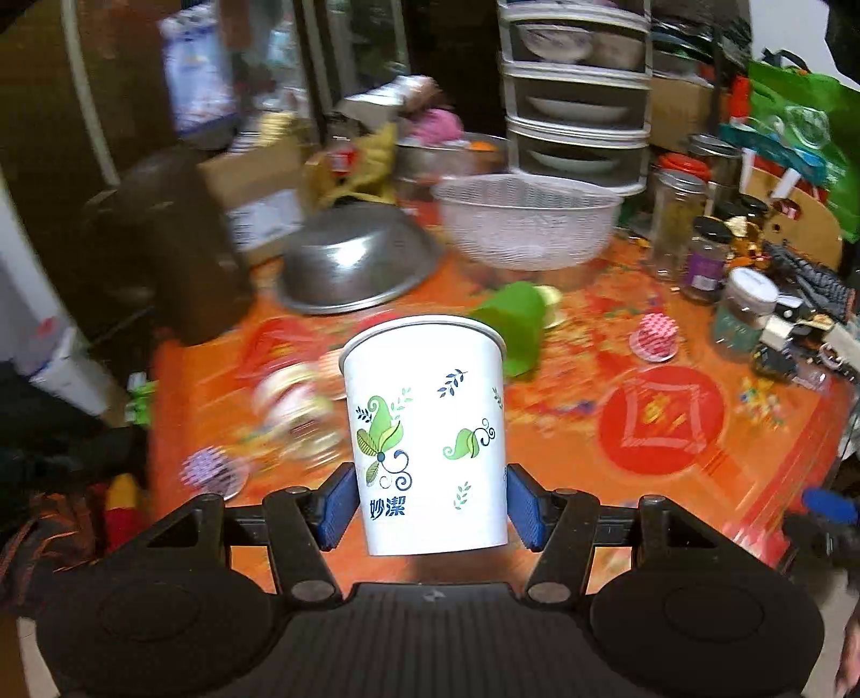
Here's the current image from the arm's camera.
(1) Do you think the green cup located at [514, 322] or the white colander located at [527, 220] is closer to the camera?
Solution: The green cup
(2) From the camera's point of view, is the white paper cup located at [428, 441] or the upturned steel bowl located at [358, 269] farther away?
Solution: The upturned steel bowl
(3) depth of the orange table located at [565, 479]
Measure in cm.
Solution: 29.3cm
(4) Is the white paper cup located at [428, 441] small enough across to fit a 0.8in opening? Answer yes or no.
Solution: No
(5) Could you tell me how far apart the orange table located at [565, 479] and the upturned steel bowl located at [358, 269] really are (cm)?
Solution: 33.8cm
